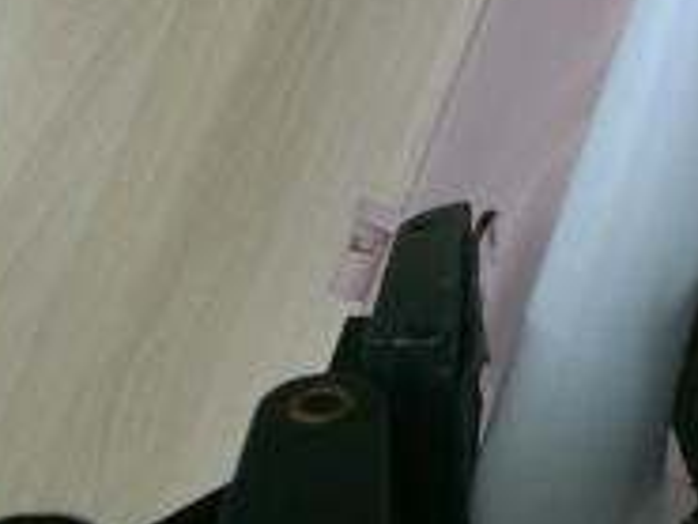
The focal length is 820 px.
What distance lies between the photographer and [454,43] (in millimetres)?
296

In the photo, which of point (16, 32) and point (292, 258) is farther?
point (16, 32)

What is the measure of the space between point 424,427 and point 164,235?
0.254 m

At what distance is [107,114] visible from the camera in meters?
0.329

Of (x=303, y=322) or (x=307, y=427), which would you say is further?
(x=303, y=322)

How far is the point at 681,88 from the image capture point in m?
0.076

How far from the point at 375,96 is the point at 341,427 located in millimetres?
243

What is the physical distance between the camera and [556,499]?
0.278 ft

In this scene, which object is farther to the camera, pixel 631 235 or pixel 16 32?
pixel 16 32

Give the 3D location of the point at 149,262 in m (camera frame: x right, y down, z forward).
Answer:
(-0.072, -0.001, 0.321)

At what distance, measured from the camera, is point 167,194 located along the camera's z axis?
32.1cm

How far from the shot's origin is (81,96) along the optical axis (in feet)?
1.091

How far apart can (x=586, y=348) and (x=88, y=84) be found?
0.288m

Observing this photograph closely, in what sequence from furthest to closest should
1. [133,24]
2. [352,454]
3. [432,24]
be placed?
[133,24]
[432,24]
[352,454]

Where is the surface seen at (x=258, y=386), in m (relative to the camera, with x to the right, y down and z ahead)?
(-0.031, 0.044, 0.307)

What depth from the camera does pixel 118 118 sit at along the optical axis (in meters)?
0.328

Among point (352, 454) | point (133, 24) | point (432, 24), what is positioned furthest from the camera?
point (133, 24)

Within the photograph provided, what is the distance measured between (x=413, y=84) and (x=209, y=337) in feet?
0.386

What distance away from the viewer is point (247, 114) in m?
0.314

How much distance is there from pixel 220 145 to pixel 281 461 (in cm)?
25.9

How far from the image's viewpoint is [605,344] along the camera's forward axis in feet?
0.269

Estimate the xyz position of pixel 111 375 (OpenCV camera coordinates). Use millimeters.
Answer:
(-84, 41, 323)

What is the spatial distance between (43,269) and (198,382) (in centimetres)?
7.4
